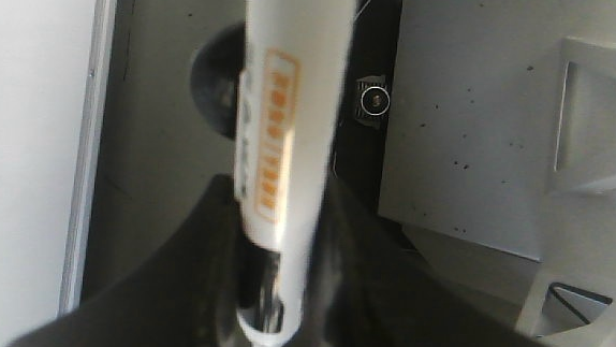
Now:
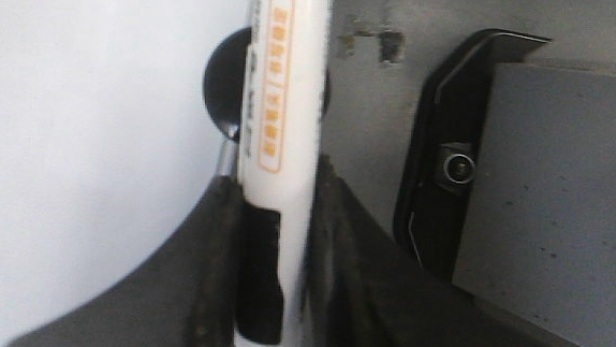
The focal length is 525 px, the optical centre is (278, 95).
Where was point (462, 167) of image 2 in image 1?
[376, 98]
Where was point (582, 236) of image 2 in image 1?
[491, 143]
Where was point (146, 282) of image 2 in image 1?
on the gripper
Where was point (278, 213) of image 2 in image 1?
moved
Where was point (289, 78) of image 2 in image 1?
moved
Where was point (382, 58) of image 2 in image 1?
hidden
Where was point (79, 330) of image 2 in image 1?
on the gripper
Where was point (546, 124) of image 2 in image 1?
[452, 40]
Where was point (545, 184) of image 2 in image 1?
[455, 99]
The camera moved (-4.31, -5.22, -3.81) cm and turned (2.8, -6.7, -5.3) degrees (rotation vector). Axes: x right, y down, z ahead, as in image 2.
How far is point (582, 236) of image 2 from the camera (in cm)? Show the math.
Match in image 1: (491, 143)
Lens distortion: small
Corrected for the turn = (491, 143) rotated by (-2.8, 6.7, 5.3) degrees = (561, 196)
Parallax in y = 196 - 236 = -40 px
Pixels from centre = 196 - 95 = 101 px
Depth = (focal length · move down - pixels from centre · move ahead) / parallax = (525 · (-5.22) - 101 · (-3.81)) / (-40) = (-2740.5 - (-384.81)) / (-40) = -2355.69 / (-40) = 58.9 cm
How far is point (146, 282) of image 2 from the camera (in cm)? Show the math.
Match in image 1: it moves with the camera, so can't triangulate
Estimated depth ≈ 7.5 cm
